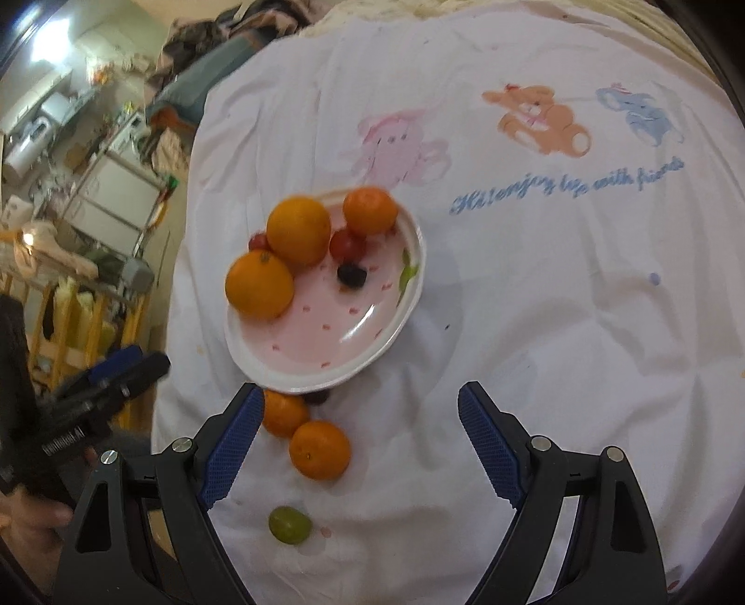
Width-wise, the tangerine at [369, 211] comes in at 0.04 meters.
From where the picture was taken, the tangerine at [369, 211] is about 0.21 meters away.
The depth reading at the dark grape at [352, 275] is 0.23 meters.
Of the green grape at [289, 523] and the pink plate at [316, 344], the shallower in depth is the green grape.
